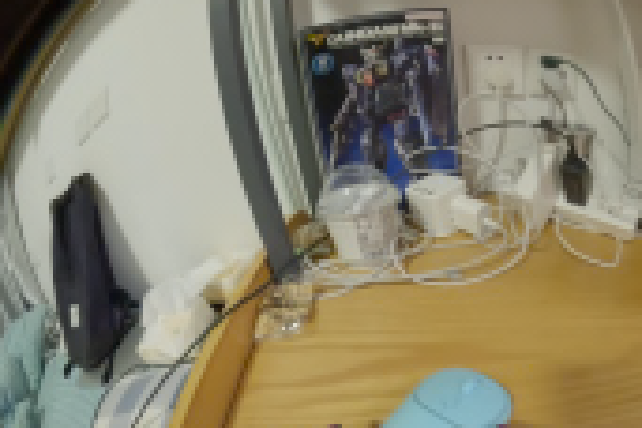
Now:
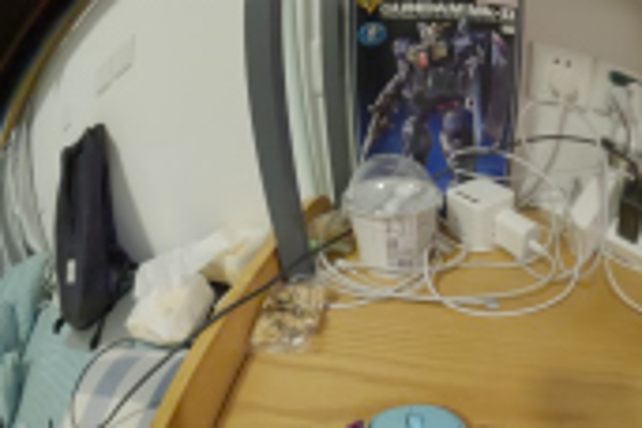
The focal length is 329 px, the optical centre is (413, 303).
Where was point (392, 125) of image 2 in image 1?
[351, 140]
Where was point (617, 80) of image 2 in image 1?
[548, 64]
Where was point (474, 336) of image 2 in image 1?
[442, 302]
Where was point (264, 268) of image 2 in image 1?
[258, 274]
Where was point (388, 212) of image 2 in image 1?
[355, 211]
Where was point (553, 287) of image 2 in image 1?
[508, 254]
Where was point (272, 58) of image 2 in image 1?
[243, 98]
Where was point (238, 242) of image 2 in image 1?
[231, 263]
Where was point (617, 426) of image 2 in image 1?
[579, 357]
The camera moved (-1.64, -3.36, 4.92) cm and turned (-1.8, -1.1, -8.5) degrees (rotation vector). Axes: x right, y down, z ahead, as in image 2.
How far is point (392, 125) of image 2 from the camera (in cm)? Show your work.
Same point in image 1: (351, 140)
Lens distortion: too large to triangulate
Depth by eye ≈ 34.1 cm
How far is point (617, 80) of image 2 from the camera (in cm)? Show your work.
Same point in image 1: (548, 64)
Lens distortion: too large to triangulate
Depth by eye ≈ 30.0 cm
